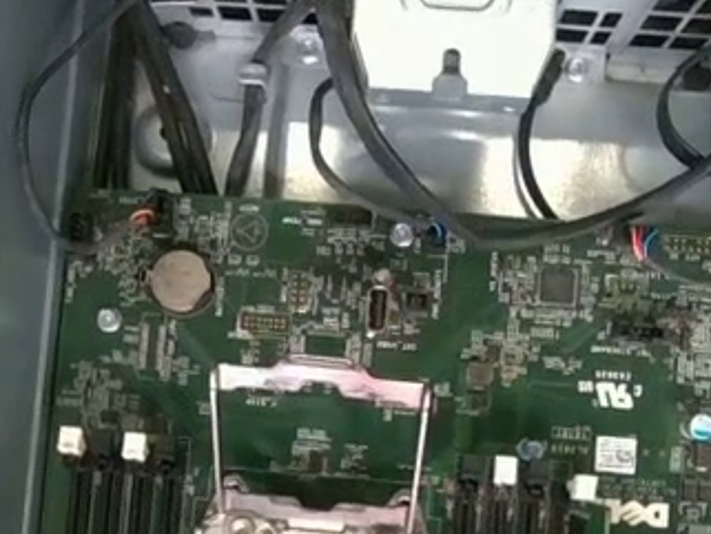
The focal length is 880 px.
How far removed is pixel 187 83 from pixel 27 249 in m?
0.09

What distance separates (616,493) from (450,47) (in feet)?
0.49

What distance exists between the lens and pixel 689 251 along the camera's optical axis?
289mm

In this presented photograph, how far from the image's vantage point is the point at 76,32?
299 mm

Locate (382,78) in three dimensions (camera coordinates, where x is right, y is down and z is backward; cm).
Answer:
(0.6, -4.4, -21.6)

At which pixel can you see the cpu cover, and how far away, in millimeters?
(364, 386), 282 millimeters

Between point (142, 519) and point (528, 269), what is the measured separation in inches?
5.86

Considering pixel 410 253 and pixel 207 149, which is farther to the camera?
pixel 207 149

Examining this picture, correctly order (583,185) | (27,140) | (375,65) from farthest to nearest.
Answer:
1. (583,185)
2. (27,140)
3. (375,65)

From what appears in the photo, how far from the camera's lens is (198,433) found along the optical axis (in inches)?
11.13

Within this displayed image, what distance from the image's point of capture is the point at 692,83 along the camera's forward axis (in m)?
0.32

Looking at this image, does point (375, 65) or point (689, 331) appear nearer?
point (375, 65)

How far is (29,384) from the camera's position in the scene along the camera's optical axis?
0.27m

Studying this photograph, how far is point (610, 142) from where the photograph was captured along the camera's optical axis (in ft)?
1.01

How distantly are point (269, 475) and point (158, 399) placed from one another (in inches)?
1.73

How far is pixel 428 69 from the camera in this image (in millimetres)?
216

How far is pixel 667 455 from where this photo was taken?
0.28m

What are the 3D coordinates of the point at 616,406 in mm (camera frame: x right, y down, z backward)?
(84, 45, -281)
